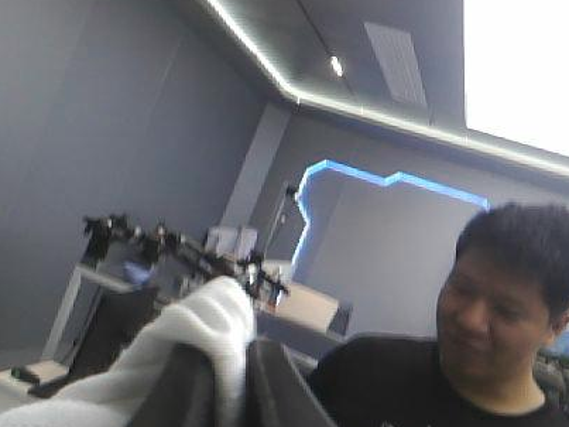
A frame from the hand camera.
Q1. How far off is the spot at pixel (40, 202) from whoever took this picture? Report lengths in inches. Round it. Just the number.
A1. 158

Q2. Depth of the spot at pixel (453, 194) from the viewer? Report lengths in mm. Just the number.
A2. 6366

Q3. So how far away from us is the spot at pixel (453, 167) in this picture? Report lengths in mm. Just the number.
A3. 6393

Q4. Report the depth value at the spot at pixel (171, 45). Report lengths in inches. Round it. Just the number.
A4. 189

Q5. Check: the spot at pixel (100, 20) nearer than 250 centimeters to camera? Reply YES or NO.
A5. NO

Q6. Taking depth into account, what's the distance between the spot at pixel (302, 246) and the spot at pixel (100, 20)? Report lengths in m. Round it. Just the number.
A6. 3.17

